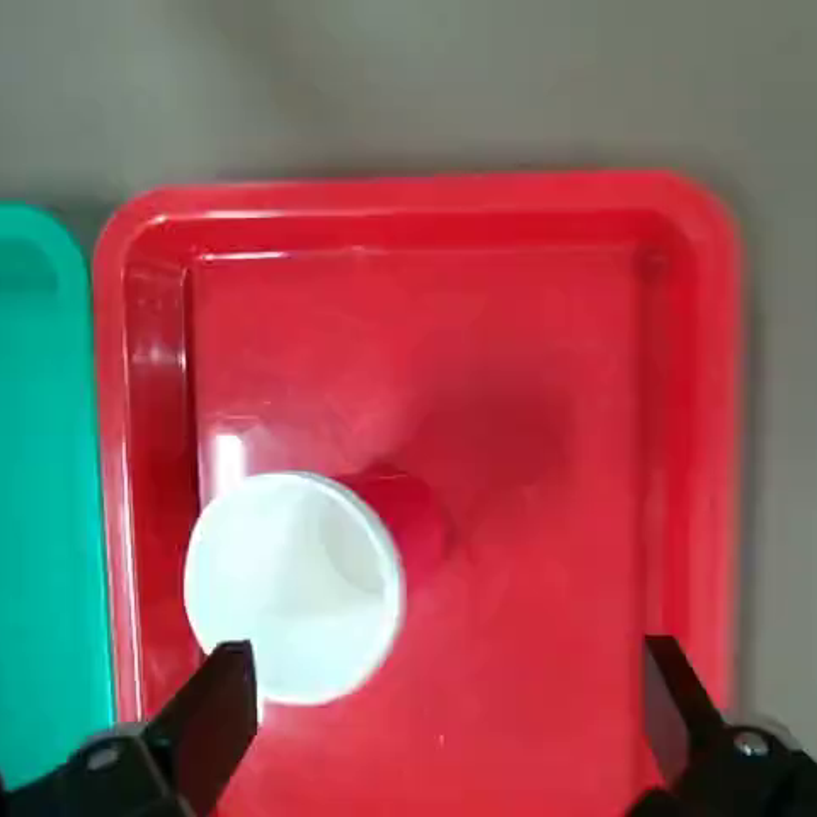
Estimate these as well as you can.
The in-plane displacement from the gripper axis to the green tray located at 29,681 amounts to 22.5 centimeters to the left and 10.2 centimeters down.
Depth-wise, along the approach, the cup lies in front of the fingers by 4.3 centimeters.
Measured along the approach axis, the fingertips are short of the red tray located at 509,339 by 14.6 centimeters.
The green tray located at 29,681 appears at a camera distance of 33.0 centimeters.
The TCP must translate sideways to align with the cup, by 5.0 centimeters to the left.
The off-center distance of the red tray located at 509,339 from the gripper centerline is 1.6 centimeters to the right.
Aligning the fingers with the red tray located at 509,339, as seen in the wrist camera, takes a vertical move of 7.0 centimeters up.
